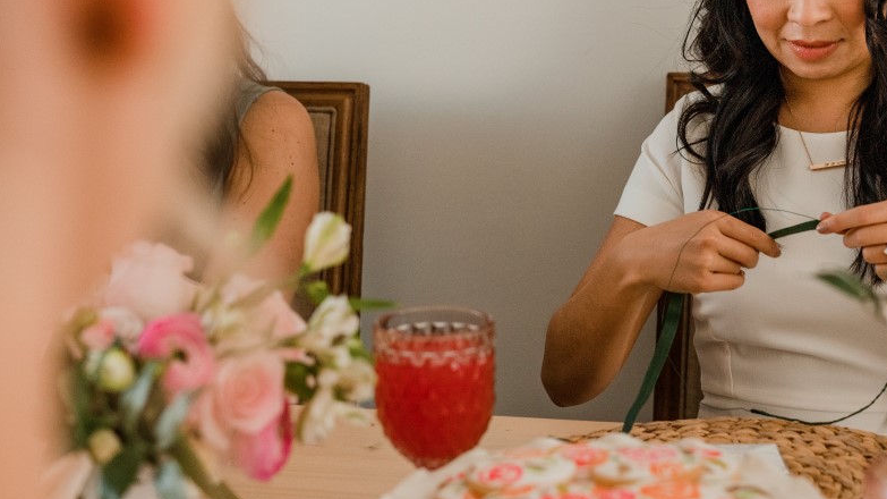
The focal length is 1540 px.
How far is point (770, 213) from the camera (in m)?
1.514
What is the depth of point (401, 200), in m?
1.821
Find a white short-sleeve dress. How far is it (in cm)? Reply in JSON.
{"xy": [786, 296], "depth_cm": 146.5}
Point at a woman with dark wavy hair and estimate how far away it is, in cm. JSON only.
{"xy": [796, 141], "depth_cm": 153.2}
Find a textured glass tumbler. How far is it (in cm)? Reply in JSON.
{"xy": [434, 381], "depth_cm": 101.4}
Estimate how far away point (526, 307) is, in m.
1.808
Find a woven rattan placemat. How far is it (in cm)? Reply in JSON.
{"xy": [804, 459], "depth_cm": 111.4}
